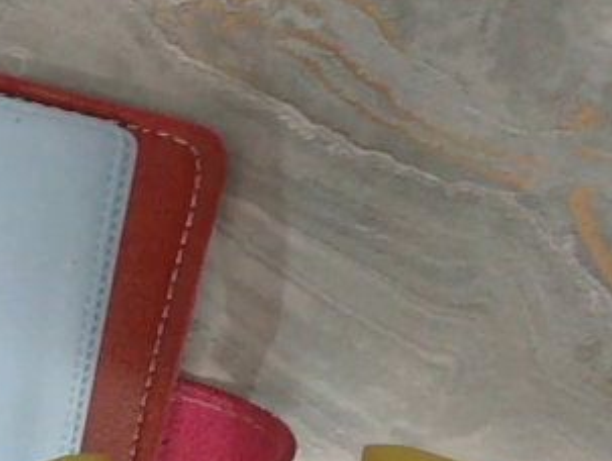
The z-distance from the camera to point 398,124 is 11.8 cm.
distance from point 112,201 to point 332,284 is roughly 3.7 cm
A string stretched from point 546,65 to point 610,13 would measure 1.1 cm.
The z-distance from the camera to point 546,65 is 11.6 cm.
